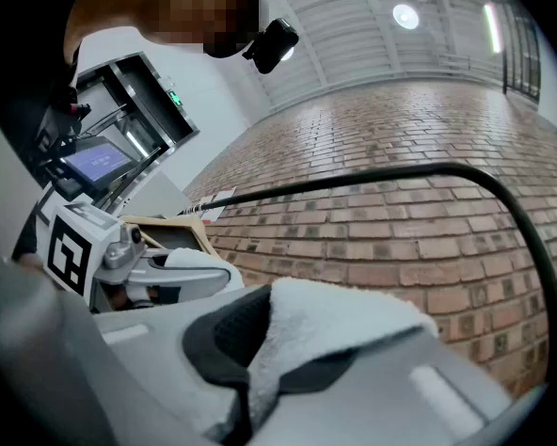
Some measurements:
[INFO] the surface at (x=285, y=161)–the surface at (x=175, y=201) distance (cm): 93
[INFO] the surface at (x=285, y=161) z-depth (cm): 85
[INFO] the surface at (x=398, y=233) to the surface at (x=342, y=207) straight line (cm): 19
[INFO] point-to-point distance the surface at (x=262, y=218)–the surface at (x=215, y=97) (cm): 326
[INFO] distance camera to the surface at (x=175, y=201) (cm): 100
